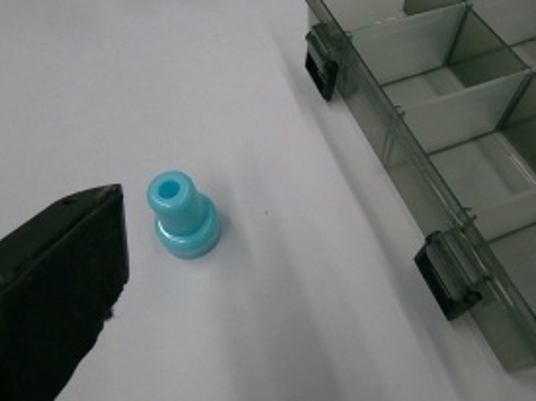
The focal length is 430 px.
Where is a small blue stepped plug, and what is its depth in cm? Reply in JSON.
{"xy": [182, 208], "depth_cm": 15.5}
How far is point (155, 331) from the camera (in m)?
0.165
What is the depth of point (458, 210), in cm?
14.4
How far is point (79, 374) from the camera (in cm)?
15.8
